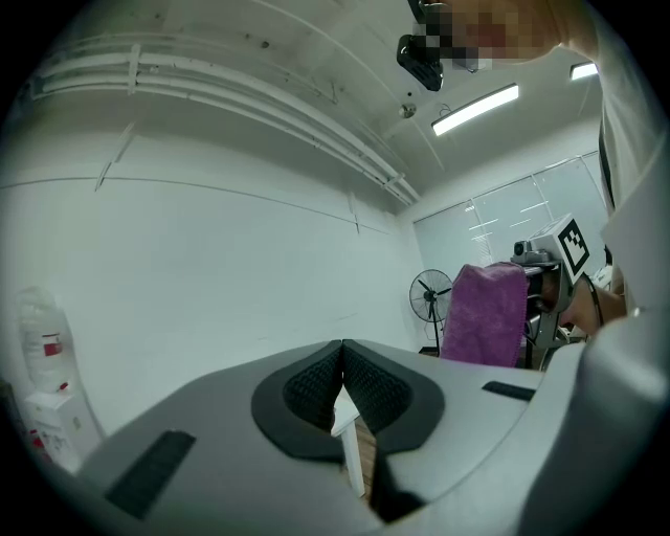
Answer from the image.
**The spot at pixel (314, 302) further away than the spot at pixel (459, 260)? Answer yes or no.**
No.

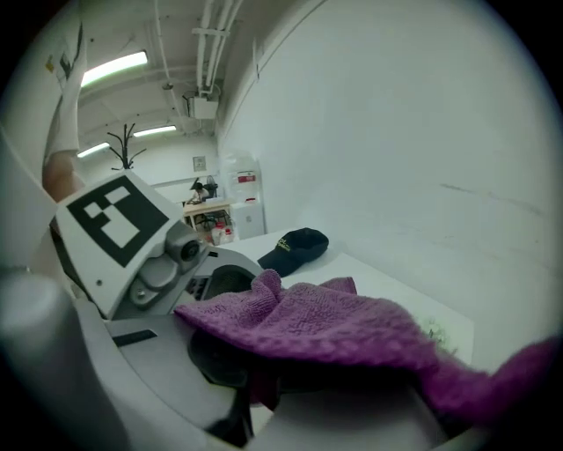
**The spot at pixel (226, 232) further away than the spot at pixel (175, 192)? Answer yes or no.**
No.

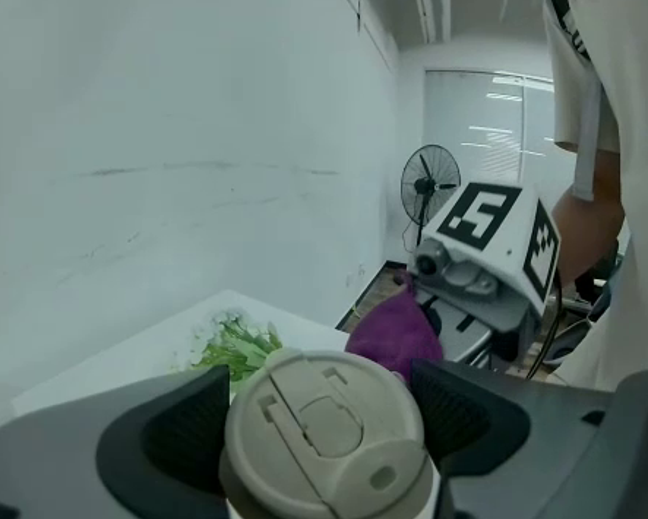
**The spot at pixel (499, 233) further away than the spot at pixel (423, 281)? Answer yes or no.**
No.

